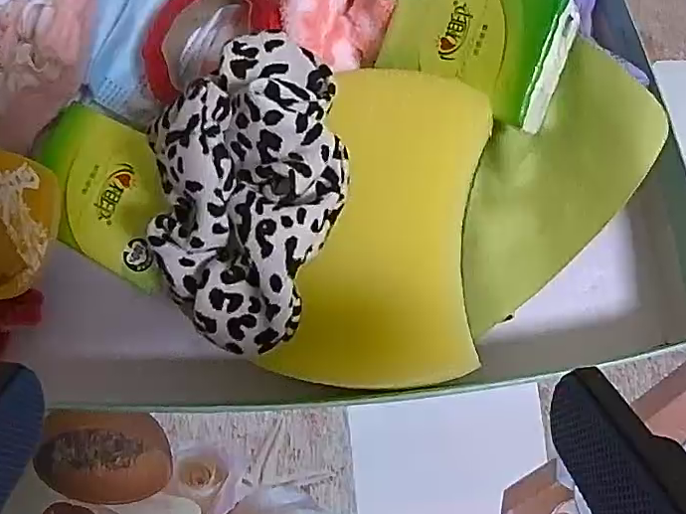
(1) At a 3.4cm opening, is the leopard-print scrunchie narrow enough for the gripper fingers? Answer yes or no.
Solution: no
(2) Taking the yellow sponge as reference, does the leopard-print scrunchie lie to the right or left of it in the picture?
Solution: left
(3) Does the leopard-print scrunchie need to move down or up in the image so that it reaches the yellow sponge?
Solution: down
